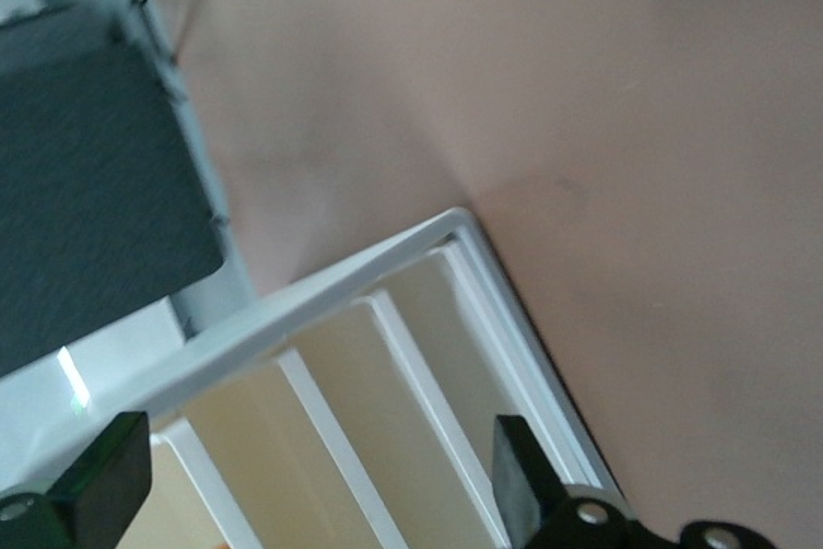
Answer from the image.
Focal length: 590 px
### Determine if the end effector, advanced 7 cm along its pointing direction, would still be short of the drawer fronts near [339, 408].
Yes

### Gripper pointing at the drawer fronts near [339, 408] with under 3 cm of offset from its axis?
No

